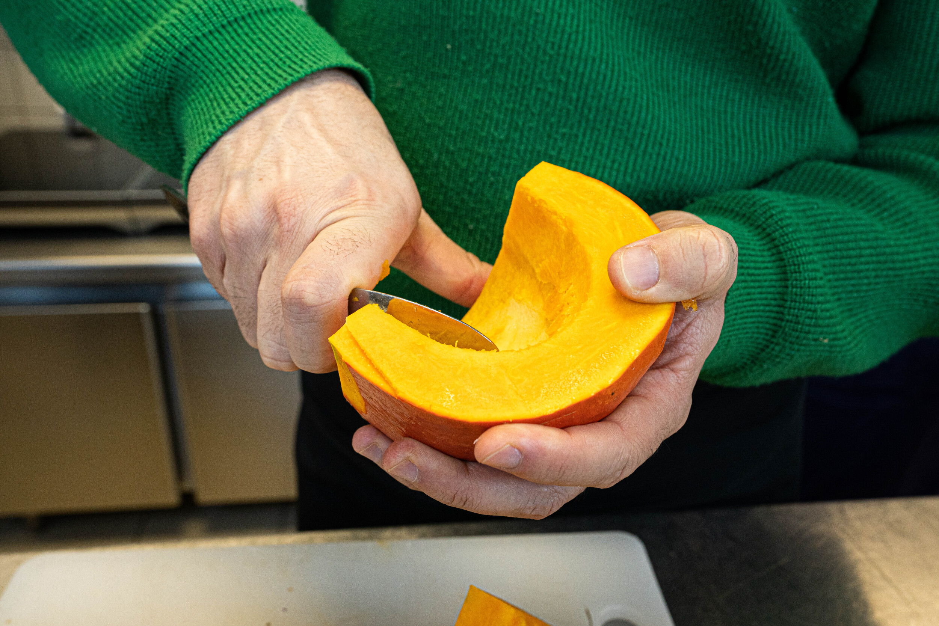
the metal spoon at (389, 303) depth from viewpoint: 0.34 meters
nearest pick (the dark trousers, the ribbed cuff at (750, 292)): the ribbed cuff
point (541, 7) camera distance: 0.42 meters
depth reading for point (575, 388): 0.31 meters
